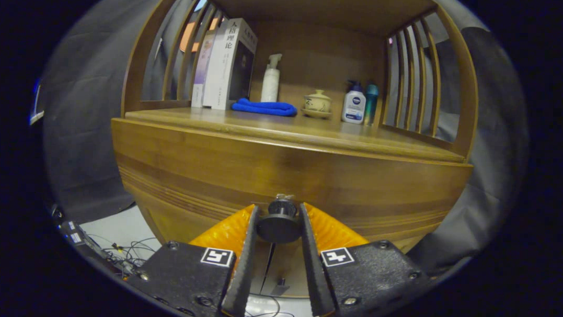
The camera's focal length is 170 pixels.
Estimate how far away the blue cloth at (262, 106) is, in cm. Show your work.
True size: about 14.1 cm
Edges: (234, 104), (296, 110)
Size in pixels = sqrt((296 - 234)^2 + (110 - 104)^2) = 62 px
Depth = focal length * true size / size in pixels = 170 * 14.1 / 62 = 38.7 cm
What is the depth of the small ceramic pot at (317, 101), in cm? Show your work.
True size: about 6.8 cm
Edges: (304, 99), (330, 101)
Size in pixels = sqrt((330 - 304)^2 + (101 - 99)^2) = 26 px
Depth = focal length * true size / size in pixels = 170 * 6.8 / 26 = 44.5 cm
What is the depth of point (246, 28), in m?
0.341
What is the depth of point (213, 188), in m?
0.154
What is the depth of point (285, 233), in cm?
10.8
